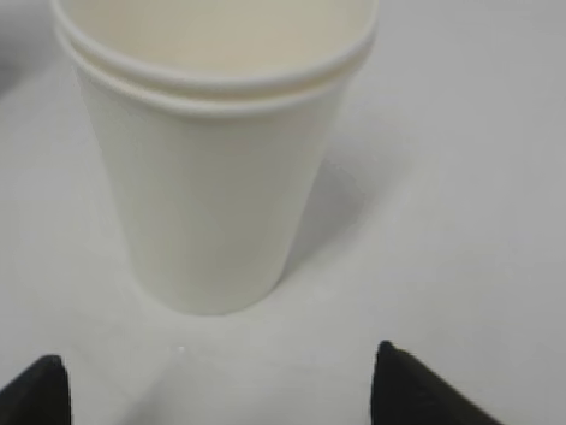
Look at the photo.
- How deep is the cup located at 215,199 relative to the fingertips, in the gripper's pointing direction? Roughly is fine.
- Roughly 4 centimeters.
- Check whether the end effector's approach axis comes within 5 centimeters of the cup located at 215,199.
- Yes.
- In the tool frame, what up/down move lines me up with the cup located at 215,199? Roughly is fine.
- Up: 3 centimeters.
